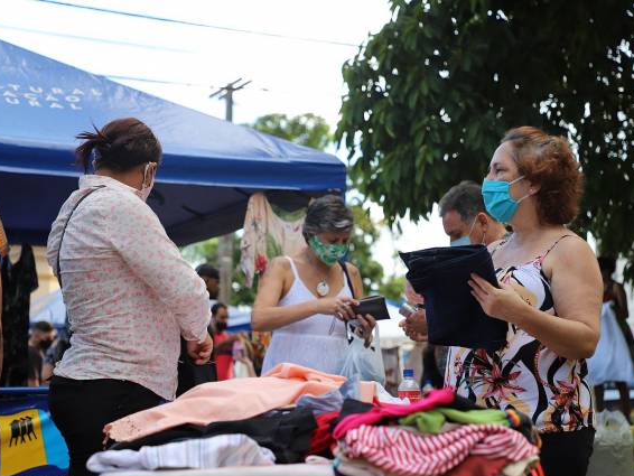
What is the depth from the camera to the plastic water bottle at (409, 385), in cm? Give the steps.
Opposite edges: (410, 368), (410, 402)
True size across the view ≈ 13.4 cm
Size in pixels = 402 − 368 = 34 px
Focal length ≈ 910 px
Distance = focal length × true size ÷ size in pixels = 910 × 13.4 ÷ 34 = 358.6 cm
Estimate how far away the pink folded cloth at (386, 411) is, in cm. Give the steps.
Opposite edges: (332, 431), (454, 392)
True size across the view ≈ 29.8 cm
Size in pixels = √((454 − 332)² + (431 − 392)²) = 128 px
Distance = focal length × true size ÷ size in pixels = 910 × 29.8 ÷ 128 = 211.9 cm
